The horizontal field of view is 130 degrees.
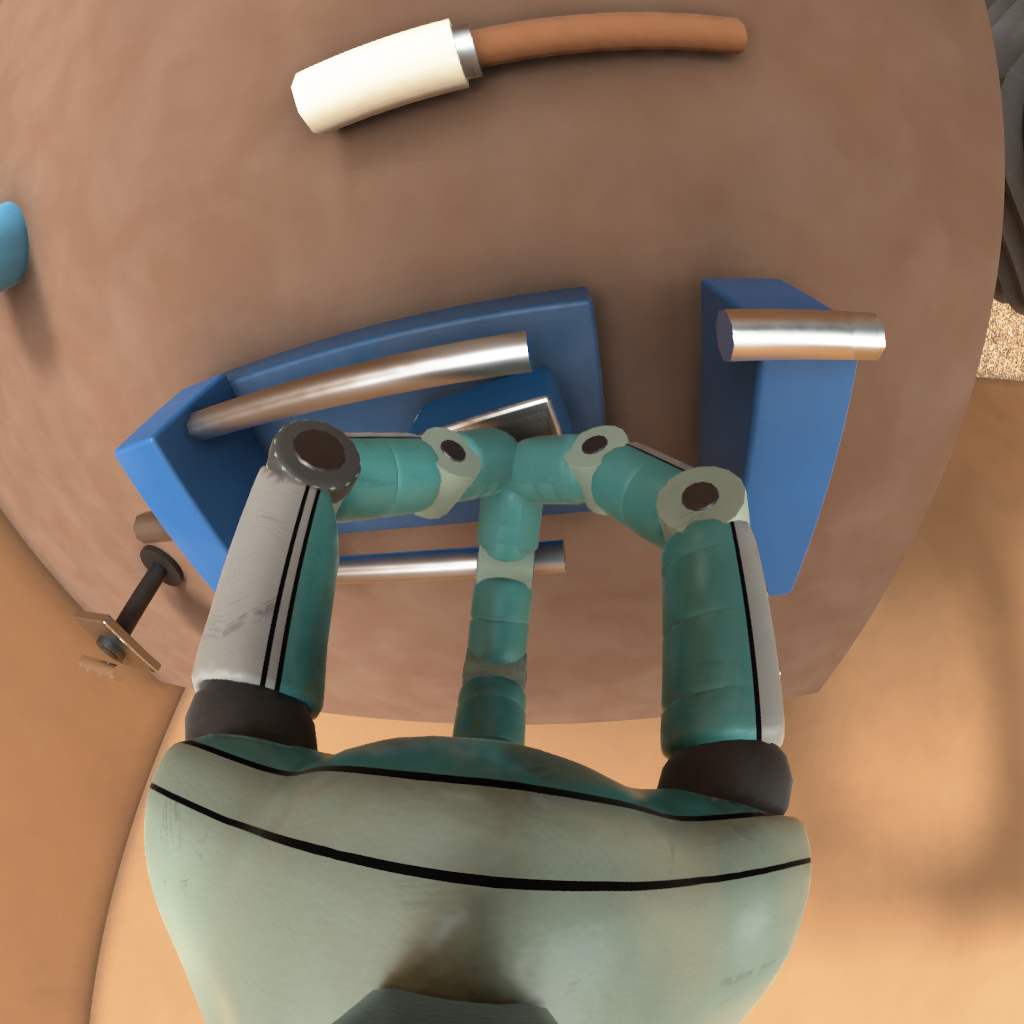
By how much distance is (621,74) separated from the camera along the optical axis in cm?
9.4

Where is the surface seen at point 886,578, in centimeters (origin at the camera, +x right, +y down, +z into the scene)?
(26.1, 4.6, 23.6)

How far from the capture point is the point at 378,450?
88 millimetres

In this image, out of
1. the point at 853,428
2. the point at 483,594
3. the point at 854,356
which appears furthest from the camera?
the point at 853,428

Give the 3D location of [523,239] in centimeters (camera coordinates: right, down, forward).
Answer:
(0.4, -9.5, 13.8)

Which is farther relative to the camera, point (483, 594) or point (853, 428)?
point (853, 428)

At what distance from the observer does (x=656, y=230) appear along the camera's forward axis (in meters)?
0.13

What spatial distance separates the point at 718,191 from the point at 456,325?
105 millimetres

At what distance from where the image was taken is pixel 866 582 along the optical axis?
240mm

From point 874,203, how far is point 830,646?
31.9 cm

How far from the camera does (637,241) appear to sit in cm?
13.4

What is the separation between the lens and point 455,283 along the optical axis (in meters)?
0.15

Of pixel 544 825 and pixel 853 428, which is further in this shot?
pixel 853 428

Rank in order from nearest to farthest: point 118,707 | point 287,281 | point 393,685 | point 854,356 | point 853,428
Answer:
1. point 854,356
2. point 287,281
3. point 853,428
4. point 393,685
5. point 118,707

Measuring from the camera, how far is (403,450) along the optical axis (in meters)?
0.09

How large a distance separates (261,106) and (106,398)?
192 millimetres

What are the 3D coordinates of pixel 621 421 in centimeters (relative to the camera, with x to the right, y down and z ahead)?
(4.6, -3.8, 18.4)

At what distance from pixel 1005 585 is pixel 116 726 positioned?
1.30 m

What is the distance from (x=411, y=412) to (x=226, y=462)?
79 mm

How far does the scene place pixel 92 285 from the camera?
14.0 cm

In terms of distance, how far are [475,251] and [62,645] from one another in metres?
0.65

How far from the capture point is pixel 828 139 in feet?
0.30

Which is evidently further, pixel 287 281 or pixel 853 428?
pixel 853 428
